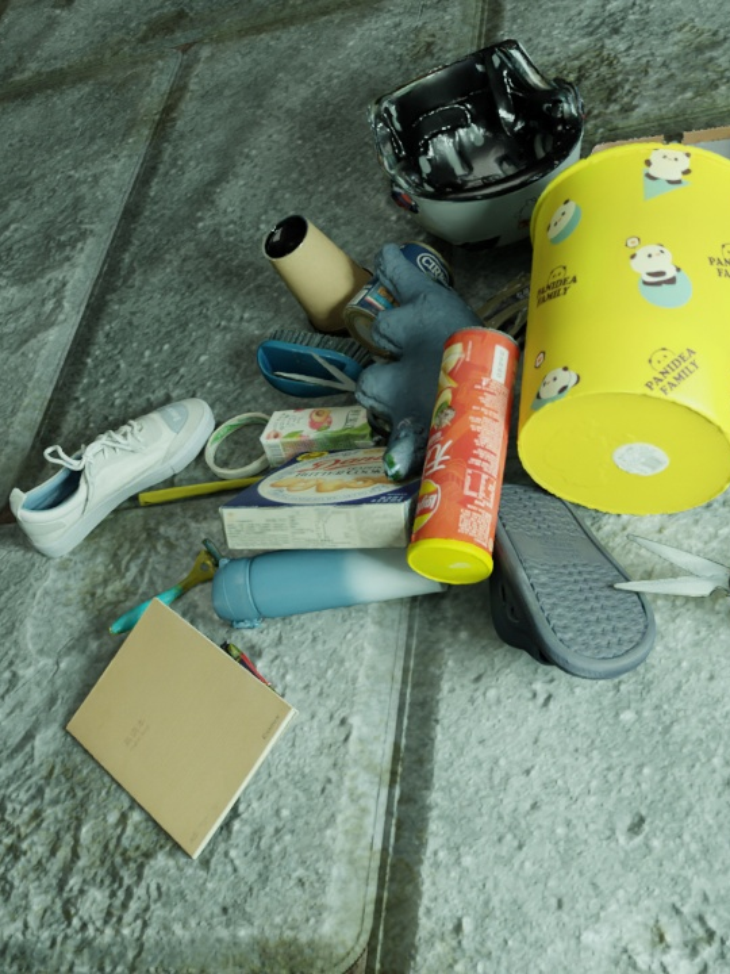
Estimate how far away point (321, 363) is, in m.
1.317
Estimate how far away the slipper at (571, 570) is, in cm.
103.6
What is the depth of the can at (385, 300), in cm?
135.1
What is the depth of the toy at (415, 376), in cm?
120.0
